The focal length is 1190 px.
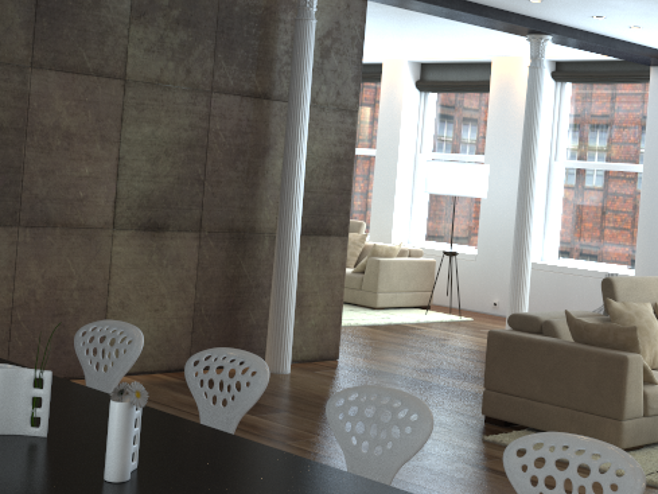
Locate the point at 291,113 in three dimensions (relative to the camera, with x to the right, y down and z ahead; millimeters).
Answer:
(-277, -979, 8714)

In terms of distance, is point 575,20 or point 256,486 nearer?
point 256,486

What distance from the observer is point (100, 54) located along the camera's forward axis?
25.5ft

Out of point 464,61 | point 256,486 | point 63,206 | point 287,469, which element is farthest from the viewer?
point 464,61

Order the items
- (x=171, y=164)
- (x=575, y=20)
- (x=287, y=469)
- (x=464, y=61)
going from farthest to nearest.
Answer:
(x=464, y=61), (x=575, y=20), (x=171, y=164), (x=287, y=469)

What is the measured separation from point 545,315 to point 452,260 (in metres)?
6.77

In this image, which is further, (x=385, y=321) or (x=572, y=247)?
(x=572, y=247)

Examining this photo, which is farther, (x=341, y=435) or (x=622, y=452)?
(x=341, y=435)

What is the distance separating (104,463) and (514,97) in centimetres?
1142

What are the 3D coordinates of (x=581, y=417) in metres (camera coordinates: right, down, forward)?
(1.48, 1.00, 7.11)

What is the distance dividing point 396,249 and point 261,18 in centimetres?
533

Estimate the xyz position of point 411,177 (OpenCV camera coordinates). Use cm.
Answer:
(105, -90, 1528)

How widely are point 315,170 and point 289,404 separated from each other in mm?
2259

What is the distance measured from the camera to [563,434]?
3.31 meters

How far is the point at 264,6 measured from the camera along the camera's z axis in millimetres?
8729

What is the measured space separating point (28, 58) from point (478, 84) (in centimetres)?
802

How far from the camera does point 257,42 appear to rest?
8714 millimetres

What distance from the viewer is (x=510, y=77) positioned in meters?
13.9

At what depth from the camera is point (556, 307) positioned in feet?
44.0

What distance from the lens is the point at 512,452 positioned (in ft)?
11.0

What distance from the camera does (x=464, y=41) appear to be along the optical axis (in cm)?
1249

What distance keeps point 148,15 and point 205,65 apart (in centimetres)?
60

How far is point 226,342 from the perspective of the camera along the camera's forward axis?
8807mm
